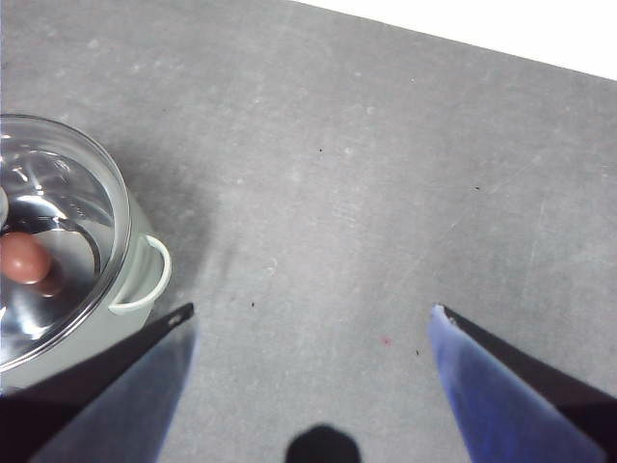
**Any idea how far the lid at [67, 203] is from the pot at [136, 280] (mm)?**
153 mm

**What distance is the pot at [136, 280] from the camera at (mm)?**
385 mm

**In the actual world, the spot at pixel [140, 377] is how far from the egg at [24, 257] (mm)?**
386 mm

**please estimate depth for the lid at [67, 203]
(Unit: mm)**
467 mm

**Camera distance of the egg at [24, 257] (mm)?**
401 mm

